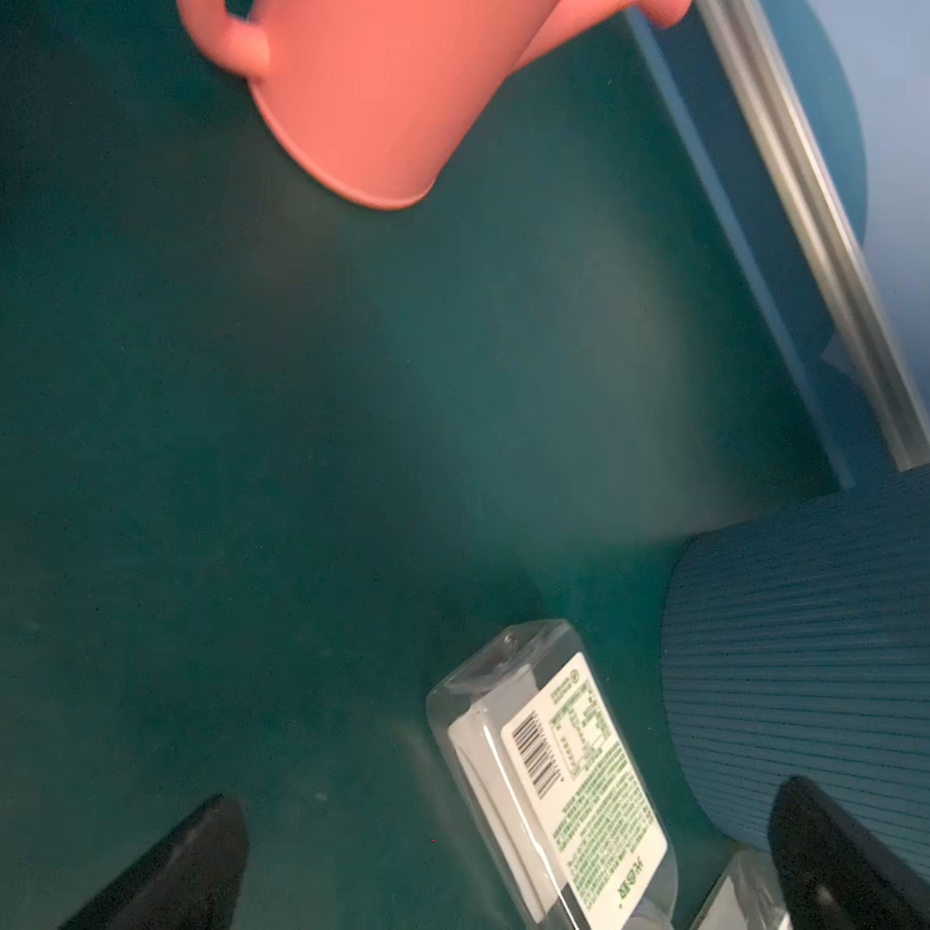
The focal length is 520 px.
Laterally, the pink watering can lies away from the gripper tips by 1.6 inches to the left.
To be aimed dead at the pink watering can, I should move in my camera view up.
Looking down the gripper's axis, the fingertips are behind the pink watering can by 7.0 inches.
